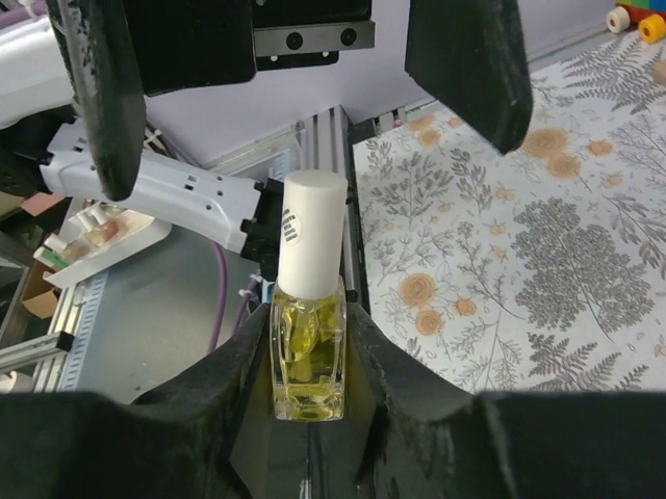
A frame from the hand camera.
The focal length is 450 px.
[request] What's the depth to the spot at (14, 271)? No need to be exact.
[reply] 217 cm.
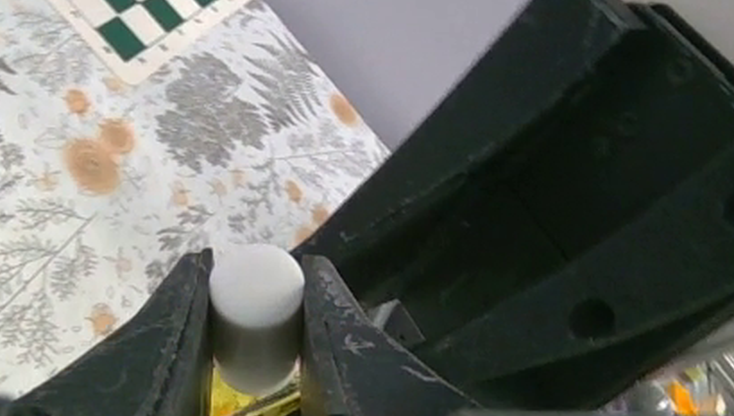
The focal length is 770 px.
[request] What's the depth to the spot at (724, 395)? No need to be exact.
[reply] 131 cm.
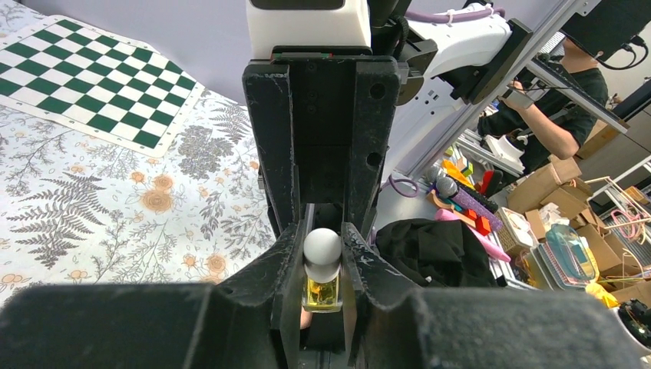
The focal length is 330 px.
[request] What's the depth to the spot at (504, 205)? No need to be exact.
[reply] 320 cm.
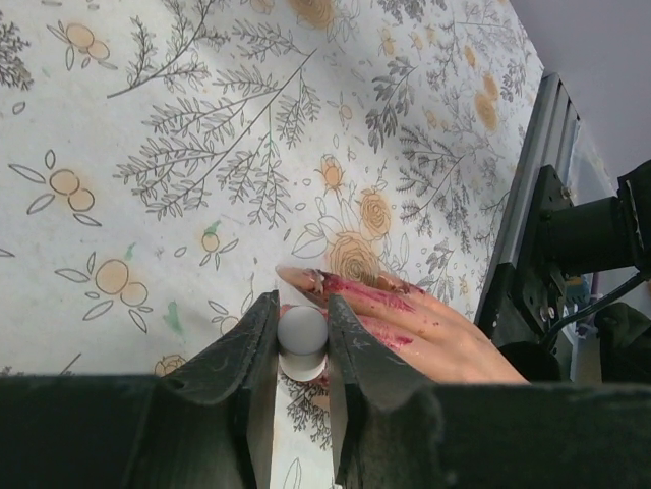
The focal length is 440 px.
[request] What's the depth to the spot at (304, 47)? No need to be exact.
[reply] 26 cm.
